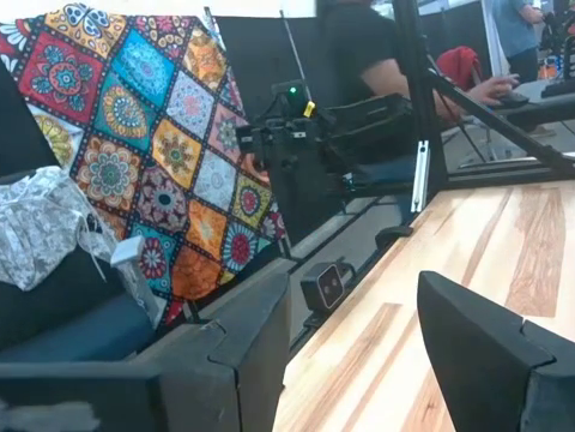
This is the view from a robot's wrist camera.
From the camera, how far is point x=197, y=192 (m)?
2.36 m.
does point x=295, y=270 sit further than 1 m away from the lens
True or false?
True.
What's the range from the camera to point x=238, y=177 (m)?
2.63 m.
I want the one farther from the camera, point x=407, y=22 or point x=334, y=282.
Point x=407, y=22.
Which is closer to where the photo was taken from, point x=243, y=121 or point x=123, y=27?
Point x=123, y=27.
